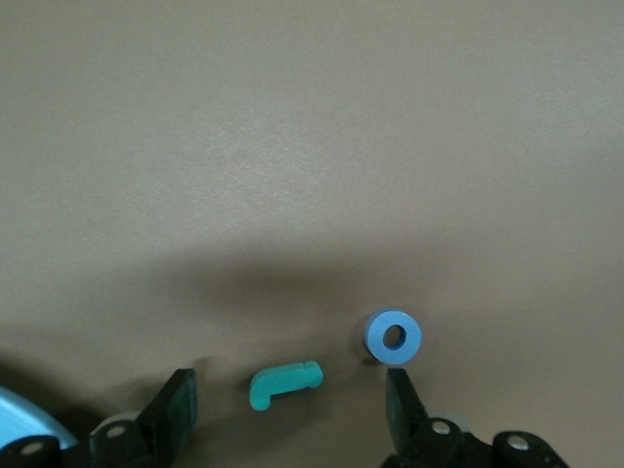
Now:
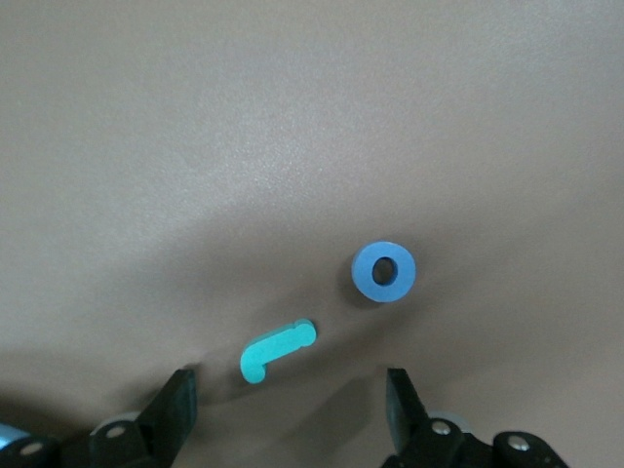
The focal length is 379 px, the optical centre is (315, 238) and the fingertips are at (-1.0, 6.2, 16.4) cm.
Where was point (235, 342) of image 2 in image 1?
[247, 368]
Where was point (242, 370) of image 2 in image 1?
[249, 395]
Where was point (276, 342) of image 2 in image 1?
[285, 377]
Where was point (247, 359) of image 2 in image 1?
[256, 386]
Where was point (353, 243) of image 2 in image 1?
[369, 305]
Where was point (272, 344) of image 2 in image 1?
[281, 378]
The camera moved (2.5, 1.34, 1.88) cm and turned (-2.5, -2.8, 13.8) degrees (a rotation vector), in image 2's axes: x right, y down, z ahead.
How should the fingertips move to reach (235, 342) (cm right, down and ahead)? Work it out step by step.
In image 1: (247, 368)
Lens distortion: small
Corrected for the turn = (247, 368) rotated by (2.5, 2.8, -13.8) degrees = (297, 359)
Parallax in x = 297 − 235 = 62 px
Pixels from centre = 297 − 315 = -18 px
Depth = (focal length × move right − pixels from centre × move ahead) / parallax = (379 × 2.5 − (-18) × 1.88) / 62 = (947.5 − (-33.84)) / 62 = 981.34 / 62 = 15.8 cm
Right of the camera = (x − centre x) × depth / focal length = (235 − 315) × 15.8 / 379 = -3.3 cm
Down from the camera = (y − centre y) × depth / focal length = (342 − 238) × 15.8 / 379 = 4.3 cm
From the fingertips = (right, down, depth) − fingertips = (-3.3, 4.3, 15.8) − (-1.0, 6.2, 16.4) = (-2.3, -1.9, -0.6) cm
Between the fingers? no
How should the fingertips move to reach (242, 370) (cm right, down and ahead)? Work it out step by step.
In image 1: (249, 395)
Lens distortion: small
Corrected for the turn = (249, 395) rotated by (2.5, 2.8, -13.8) degrees = (305, 384)
Parallax in x = 305 − 242 = 63 px
Pixels from centre = 305 − 315 = -10 px
Depth = (focal length × move right − pixels from centre × move ahead) / parallax = (379 × 2.5 − (-10) × 1.88) / 63 = (947.5 − (-18.8)) / 63 = 966.3 / 63 = 15.3 cm
Right of the camera = (x − centre x) × depth / focal length = (242 − 315) × 15.3 / 379 = -2.9 cm
Down from the camera = (y − centre y) × depth / focal length = (370 − 238) × 15.3 / 379 = 5.3 cm
From the fingertips = (right, down, depth) − fingertips = (-2.9, 5.3, 15.3) − (-1.0, 6.2, 16.4) = (-1.9, -0.9, -1.1) cm
Between the fingers? maybe
